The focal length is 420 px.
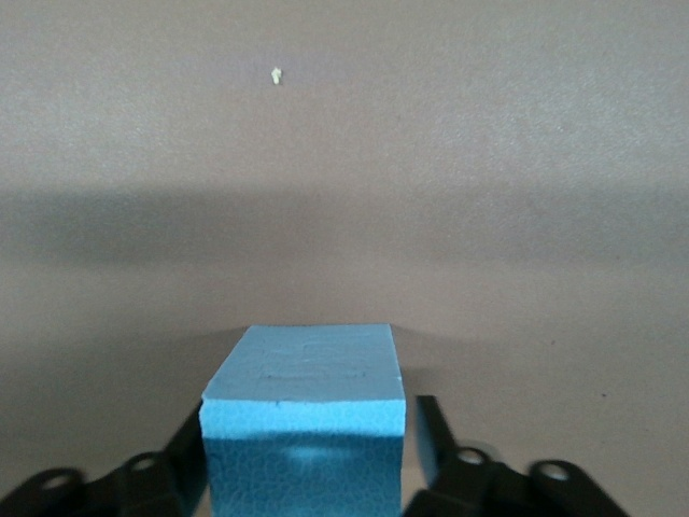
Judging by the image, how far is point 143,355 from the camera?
17.2 centimetres

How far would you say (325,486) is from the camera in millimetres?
123

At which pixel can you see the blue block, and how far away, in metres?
(306, 431), 0.118 metres

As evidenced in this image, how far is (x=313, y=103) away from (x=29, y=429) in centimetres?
18.0

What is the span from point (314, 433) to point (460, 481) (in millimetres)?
41

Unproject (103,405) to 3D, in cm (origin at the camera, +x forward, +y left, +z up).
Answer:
(17.5, 10.3, -6.2)

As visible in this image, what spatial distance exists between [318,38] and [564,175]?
105 millimetres

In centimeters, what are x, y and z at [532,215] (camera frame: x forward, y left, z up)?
(16.1, -7.2, 1.7)

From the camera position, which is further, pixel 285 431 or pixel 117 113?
pixel 117 113

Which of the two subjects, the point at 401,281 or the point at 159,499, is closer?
the point at 159,499

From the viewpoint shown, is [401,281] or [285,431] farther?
[401,281]

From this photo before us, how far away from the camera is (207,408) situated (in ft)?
0.382

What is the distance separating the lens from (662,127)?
155mm

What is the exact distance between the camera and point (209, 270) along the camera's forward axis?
165 mm

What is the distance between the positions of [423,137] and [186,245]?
10.0cm

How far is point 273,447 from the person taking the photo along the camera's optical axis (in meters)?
0.119

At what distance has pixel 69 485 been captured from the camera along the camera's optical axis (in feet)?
0.328

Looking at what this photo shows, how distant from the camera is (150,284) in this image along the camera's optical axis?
0.545 ft
